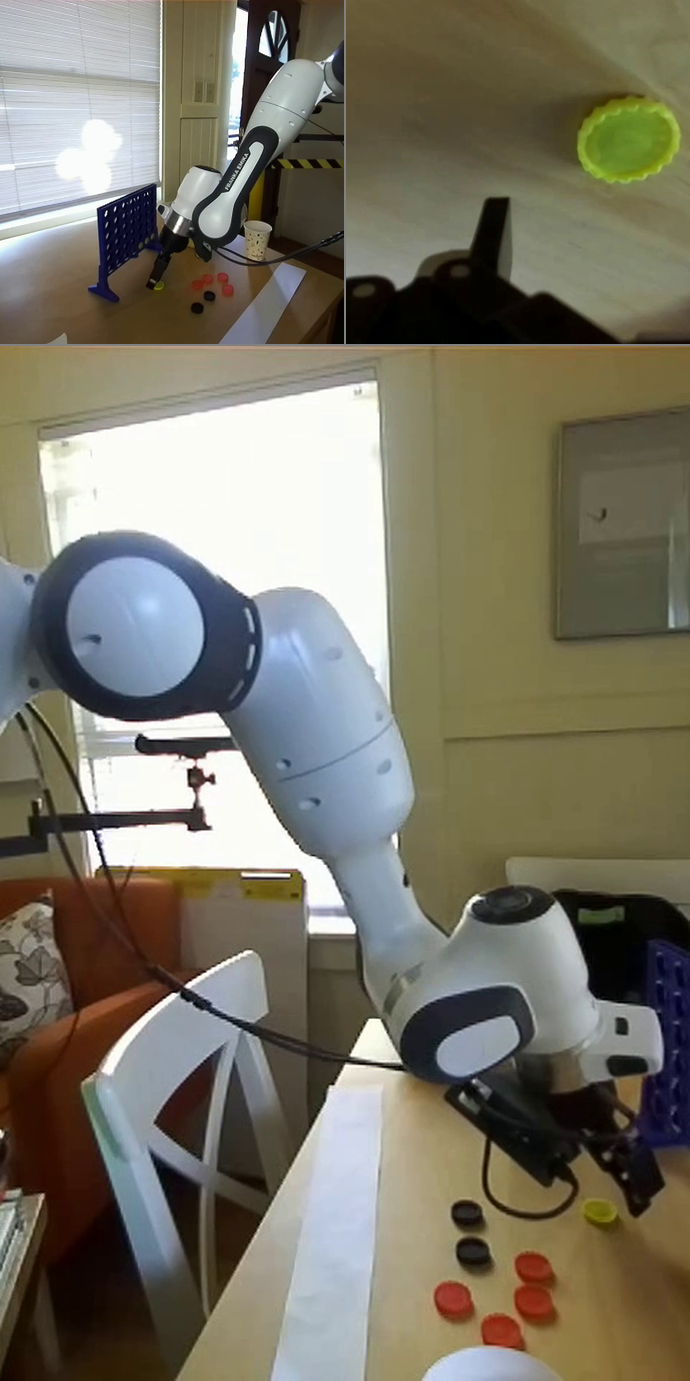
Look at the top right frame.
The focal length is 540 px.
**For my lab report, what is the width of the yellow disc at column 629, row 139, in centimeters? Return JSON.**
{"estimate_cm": 3.2}

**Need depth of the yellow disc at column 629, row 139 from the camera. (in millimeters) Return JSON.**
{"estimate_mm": 166}

